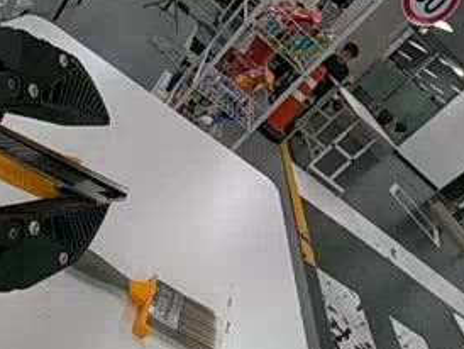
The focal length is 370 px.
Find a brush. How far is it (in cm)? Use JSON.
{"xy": [171, 314], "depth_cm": 37.3}
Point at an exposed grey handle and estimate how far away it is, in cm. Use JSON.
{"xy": [92, 265], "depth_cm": 35.5}
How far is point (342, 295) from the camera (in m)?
2.272
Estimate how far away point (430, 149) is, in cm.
688.9
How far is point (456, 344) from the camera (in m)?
2.967
